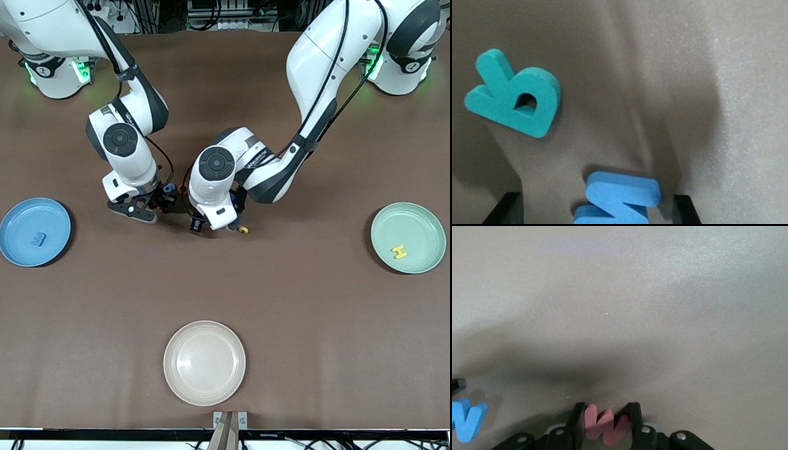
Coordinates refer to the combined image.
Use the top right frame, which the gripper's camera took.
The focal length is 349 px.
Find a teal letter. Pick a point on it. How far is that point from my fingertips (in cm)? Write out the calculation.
Where the fingertips would meet: pixel (597, 219), depth ≈ 16.4 cm
Teal letter: pixel (516, 94), depth ≈ 13.2 cm
Ahead = object depth − fingertip depth = 13.2 − 16.4 = -3.2 cm
Right of the fingertips ≈ -2.9 cm
Down from the fingertips ≈ -6.0 cm
Straight-line distance = √(ahead² + right² + down²) = √((-3.2)² + (-2.9)² + (-6.0)²) = 7.4 cm
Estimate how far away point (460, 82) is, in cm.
13.8
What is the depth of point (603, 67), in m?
0.134
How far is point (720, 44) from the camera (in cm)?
13.0
